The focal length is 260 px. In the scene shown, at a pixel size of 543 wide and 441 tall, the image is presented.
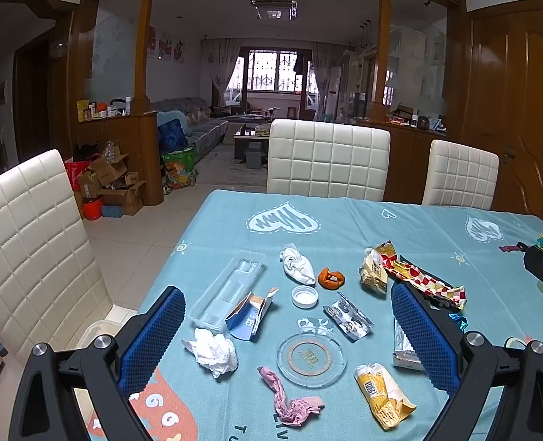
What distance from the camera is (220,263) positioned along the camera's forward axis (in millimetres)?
465

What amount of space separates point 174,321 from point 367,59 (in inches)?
196.34

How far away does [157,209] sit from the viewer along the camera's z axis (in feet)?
7.509

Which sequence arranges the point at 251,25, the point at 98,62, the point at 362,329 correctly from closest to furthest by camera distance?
the point at 362,329 < the point at 98,62 < the point at 251,25

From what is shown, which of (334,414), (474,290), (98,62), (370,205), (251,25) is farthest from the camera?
(251,25)

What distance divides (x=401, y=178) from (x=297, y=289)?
6.660 ft

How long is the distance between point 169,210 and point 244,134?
5.794 ft

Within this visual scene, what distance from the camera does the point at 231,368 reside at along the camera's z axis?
0.268 metres

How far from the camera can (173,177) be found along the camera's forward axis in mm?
2628

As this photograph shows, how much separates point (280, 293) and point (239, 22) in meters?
5.156

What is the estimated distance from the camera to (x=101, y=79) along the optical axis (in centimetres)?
196.1

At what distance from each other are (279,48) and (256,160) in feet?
10.937

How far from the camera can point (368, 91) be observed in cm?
392.1

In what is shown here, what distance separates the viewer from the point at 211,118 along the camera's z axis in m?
5.123

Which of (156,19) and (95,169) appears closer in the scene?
(95,169)

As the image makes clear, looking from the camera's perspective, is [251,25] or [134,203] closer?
[134,203]

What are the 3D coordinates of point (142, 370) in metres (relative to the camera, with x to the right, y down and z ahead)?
(-0.045, 0.052, 0.071)

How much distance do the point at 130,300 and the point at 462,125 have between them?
111.07 inches

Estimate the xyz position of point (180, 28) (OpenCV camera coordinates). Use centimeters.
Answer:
(-177.6, -355.6, 366.5)

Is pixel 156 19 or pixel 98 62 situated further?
pixel 156 19

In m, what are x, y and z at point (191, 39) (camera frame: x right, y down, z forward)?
(-1.731, -3.698, 4.238)

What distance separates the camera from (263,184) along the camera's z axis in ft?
9.559

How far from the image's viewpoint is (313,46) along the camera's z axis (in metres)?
4.726
